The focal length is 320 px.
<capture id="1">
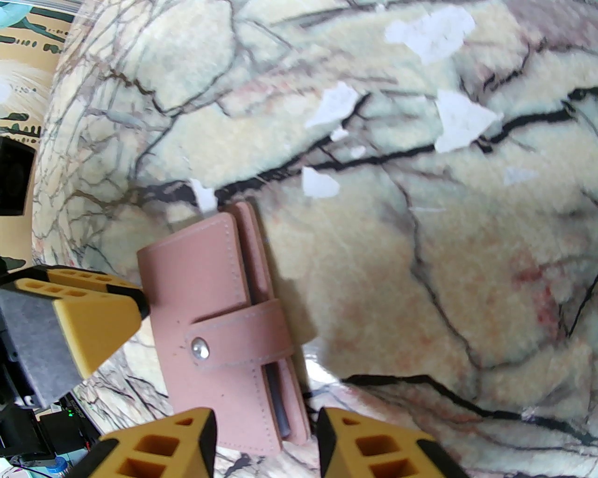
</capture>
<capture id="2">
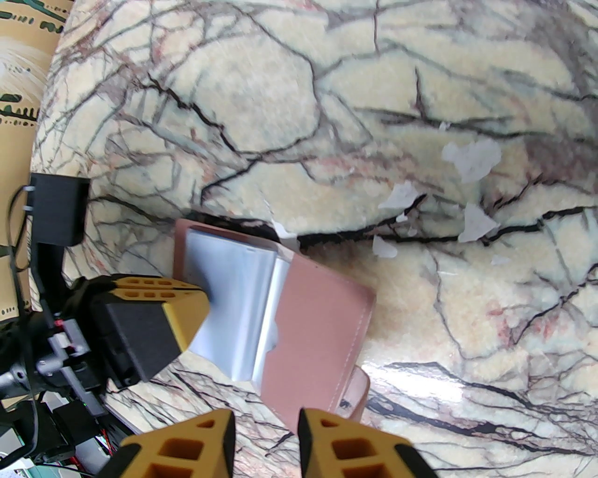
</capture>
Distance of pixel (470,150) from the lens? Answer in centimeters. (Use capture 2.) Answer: 13.8 cm
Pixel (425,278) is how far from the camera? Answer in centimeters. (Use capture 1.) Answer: 8.8 cm
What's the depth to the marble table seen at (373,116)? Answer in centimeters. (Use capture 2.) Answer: 16.2 cm
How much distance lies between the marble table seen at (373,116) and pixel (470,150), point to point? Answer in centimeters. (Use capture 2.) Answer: 5.9 cm
